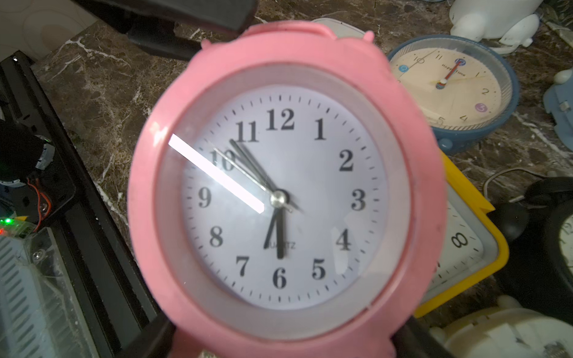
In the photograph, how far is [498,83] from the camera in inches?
8.17

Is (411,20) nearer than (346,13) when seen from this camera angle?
Yes

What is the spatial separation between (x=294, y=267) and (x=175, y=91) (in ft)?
0.225

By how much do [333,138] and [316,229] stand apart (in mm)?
30

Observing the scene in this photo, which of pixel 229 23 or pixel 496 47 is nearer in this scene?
pixel 229 23

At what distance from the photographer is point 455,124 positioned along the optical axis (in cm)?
19.6

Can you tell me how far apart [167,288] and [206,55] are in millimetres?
73

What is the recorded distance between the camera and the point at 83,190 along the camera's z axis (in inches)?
10.07

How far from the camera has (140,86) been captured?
316 millimetres

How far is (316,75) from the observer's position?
67 mm

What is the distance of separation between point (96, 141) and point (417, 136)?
0.384 m

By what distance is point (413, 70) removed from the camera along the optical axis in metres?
0.226

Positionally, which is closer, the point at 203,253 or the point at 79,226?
the point at 203,253

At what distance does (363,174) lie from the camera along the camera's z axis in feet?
0.232

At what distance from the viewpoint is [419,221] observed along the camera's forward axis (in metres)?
0.065

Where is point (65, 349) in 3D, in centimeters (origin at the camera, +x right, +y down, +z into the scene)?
(-20.6, 14.7, 18.8)

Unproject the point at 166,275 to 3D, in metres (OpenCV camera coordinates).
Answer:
(-0.039, 0.029, 0.066)

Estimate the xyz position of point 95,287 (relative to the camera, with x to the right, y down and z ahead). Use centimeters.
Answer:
(-19.9, 10.5, 21.0)

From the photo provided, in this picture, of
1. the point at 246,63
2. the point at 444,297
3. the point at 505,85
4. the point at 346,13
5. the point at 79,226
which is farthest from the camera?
the point at 346,13

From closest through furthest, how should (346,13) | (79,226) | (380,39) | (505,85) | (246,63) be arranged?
(246,63), (505,85), (79,226), (380,39), (346,13)

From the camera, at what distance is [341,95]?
0.226 feet

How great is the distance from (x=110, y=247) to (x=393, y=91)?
0.973 feet

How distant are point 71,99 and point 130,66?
105mm
